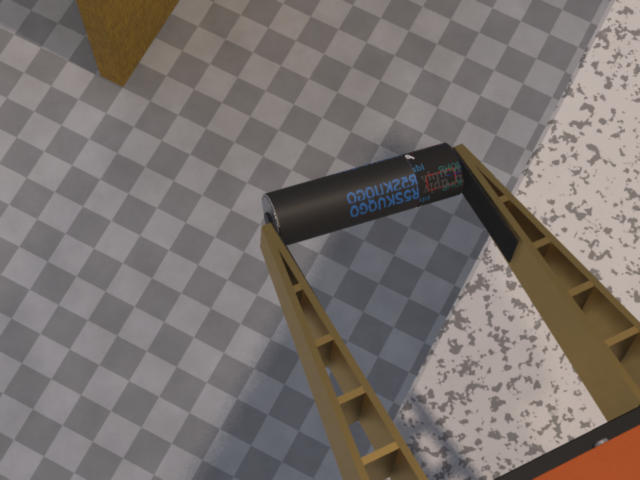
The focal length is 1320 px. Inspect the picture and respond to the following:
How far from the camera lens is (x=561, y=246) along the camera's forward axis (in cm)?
42.0

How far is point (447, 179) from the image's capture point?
434mm

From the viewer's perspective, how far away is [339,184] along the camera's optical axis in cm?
42.6

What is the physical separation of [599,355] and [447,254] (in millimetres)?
1086

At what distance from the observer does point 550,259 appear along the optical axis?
426mm

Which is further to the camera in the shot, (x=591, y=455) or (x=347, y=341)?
(x=347, y=341)

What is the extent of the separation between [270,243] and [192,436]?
1.026 metres

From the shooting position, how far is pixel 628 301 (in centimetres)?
56.0

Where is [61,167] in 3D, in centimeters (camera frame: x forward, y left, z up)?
(152.2, 29.9, 8.4)

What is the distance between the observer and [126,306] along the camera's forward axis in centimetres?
146.4

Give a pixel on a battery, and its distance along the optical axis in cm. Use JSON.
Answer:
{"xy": [364, 193], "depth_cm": 42.7}

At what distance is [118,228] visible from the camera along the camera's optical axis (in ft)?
4.908

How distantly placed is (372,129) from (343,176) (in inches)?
44.03

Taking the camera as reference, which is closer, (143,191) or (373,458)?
(373,458)

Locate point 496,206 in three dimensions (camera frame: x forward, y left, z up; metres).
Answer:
(0.428, -0.057, 0.011)

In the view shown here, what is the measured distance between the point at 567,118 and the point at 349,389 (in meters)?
0.236

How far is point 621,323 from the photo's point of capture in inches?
16.14
